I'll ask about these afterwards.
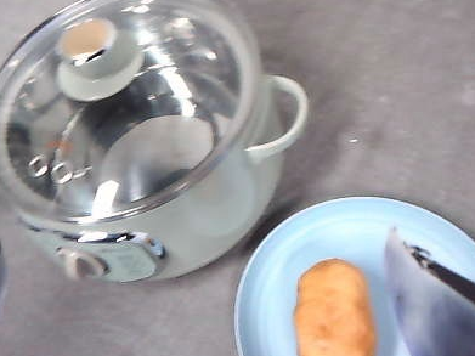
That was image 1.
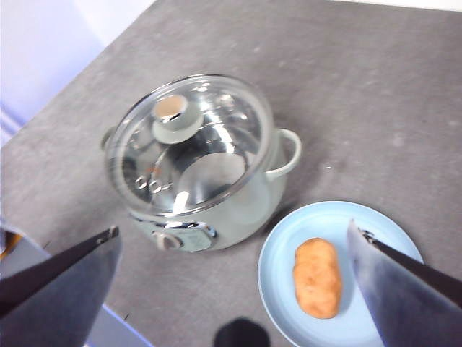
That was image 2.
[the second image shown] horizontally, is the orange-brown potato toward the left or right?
right

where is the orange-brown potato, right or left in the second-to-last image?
right

